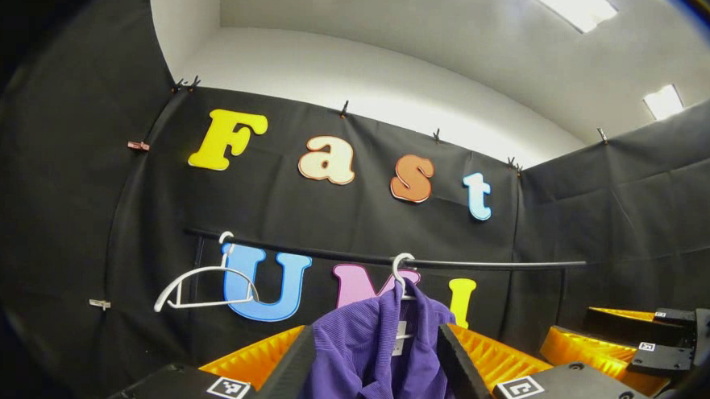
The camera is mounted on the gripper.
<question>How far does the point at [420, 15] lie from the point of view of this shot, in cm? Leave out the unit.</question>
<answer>157.7</answer>
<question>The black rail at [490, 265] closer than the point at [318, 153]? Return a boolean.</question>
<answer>true</answer>
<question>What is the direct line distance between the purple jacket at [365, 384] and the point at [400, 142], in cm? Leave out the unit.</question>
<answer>113.8</answer>
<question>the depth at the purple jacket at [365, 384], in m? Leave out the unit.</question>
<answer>0.328</answer>
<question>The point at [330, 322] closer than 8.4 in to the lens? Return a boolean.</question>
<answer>false</answer>
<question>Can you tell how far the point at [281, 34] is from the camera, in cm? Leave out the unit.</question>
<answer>191.8</answer>
